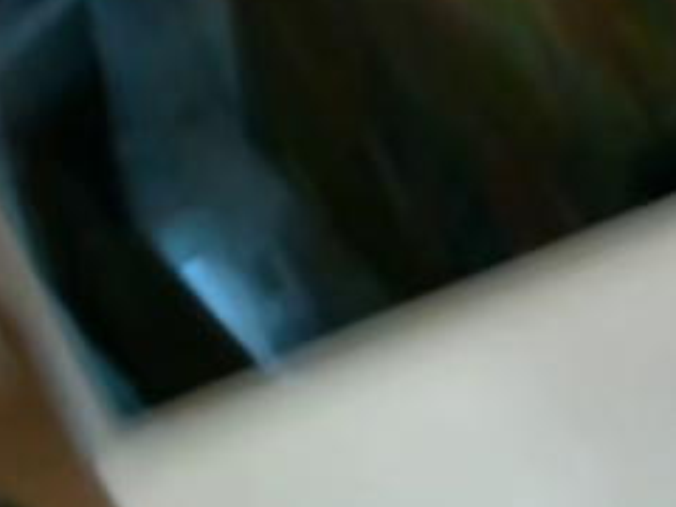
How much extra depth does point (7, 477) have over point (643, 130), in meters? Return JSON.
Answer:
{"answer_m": 0.515}
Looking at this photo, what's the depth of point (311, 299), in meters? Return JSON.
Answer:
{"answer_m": 0.895}
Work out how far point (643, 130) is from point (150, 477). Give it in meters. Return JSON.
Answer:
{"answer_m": 0.702}
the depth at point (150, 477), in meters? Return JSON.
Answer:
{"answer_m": 1.075}
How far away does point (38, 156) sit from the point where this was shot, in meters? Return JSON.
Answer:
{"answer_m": 1.086}
